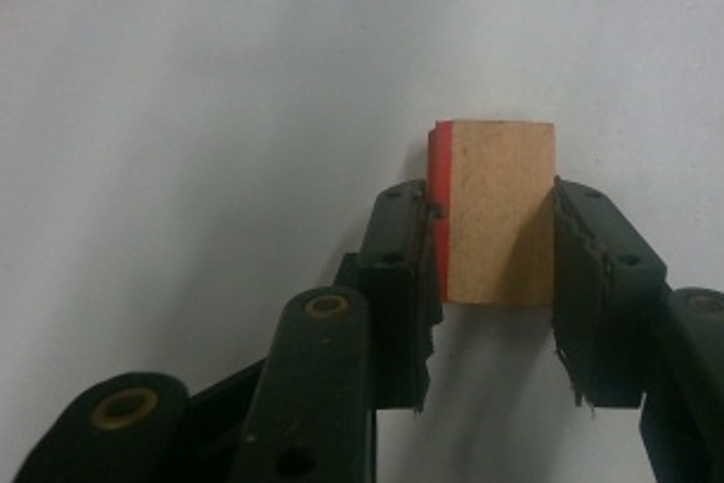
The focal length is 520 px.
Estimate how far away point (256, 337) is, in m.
0.111
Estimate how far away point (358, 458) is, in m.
0.048
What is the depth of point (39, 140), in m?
0.119
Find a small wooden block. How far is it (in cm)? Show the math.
Location: (490, 155)
Endpoints: (493, 121), (493, 304)
Size in pixels = 304 − 121 = 183 px
Physical size ≈ 3.1 cm
Distance = focal length × physical size ÷ size in pixels = 520 × 3.1 ÷ 183 = 8.8 cm
